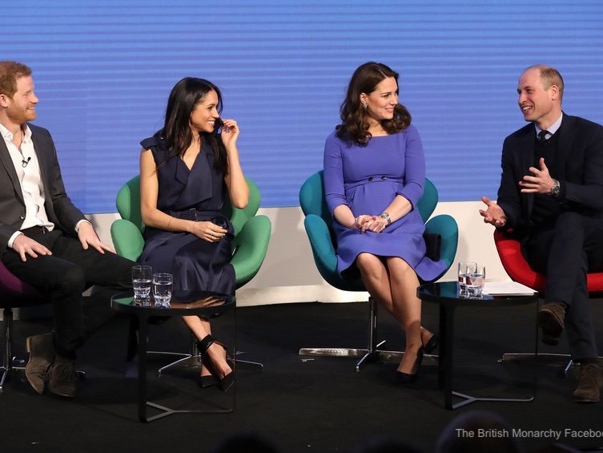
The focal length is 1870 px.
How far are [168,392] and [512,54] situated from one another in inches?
215

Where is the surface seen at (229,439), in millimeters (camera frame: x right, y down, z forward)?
(-87, 256, 2246)

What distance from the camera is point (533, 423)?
22.1 feet

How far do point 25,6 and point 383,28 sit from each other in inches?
99.3

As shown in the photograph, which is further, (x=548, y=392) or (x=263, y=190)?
(x=263, y=190)

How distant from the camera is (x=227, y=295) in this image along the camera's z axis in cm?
725

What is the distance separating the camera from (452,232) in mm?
8861

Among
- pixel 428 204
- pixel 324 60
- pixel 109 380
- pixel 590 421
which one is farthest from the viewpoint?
pixel 324 60

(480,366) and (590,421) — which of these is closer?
(590,421)

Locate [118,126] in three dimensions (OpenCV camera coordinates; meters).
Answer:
(-1.09, -0.59, 11.09)

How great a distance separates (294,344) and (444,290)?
92.6 inches

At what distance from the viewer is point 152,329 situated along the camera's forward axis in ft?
33.9

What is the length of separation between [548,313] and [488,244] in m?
5.34

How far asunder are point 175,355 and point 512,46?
4436mm

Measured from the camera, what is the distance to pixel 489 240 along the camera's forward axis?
12.5 meters

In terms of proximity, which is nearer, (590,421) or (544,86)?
(590,421)

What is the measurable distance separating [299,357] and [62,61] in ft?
8.96

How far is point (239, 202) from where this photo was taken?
874 cm

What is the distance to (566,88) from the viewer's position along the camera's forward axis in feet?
41.6

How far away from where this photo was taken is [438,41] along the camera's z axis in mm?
12182

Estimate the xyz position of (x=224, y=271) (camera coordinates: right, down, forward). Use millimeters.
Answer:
(-343, 200, 8335)

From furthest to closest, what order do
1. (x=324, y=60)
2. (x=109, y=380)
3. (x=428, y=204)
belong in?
(x=324, y=60)
(x=428, y=204)
(x=109, y=380)

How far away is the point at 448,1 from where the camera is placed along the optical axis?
12182 mm
